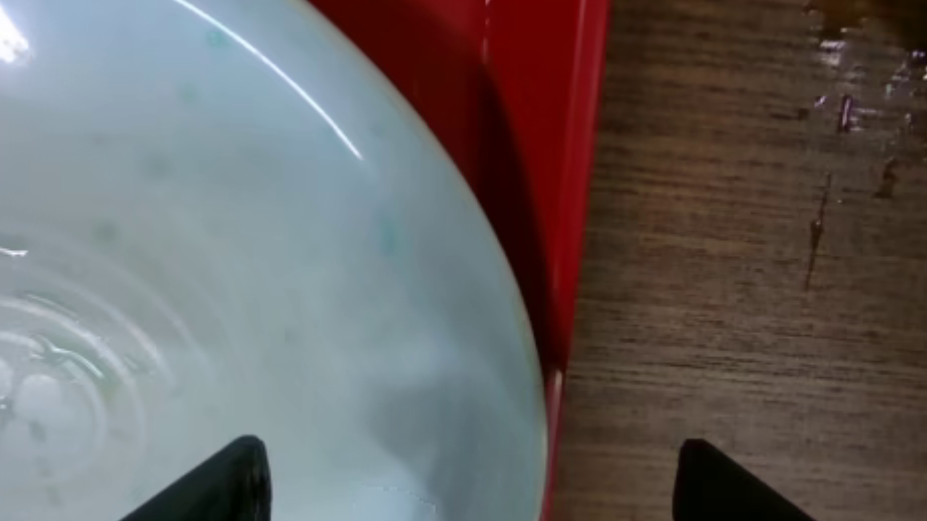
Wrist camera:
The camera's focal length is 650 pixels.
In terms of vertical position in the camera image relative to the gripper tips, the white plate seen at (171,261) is further up.
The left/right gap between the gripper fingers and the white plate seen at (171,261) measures 2 inches left.
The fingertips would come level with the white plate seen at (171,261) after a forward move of 1 inch.
